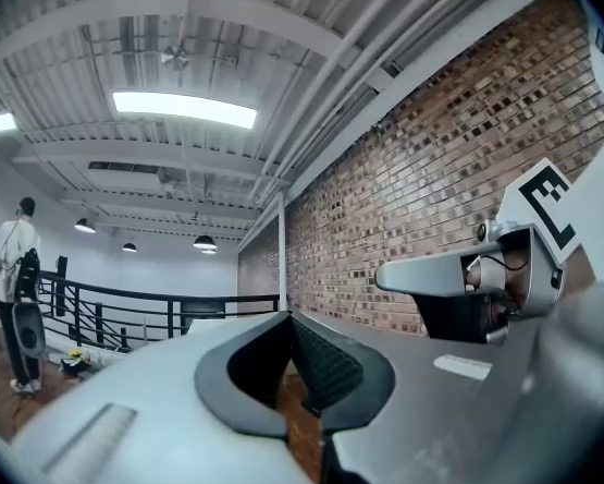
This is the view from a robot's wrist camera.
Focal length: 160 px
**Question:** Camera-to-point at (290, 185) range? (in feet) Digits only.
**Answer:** 8.7

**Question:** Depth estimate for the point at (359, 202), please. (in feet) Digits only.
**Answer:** 4.4

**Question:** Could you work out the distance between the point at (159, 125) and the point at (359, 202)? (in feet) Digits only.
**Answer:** 8.3

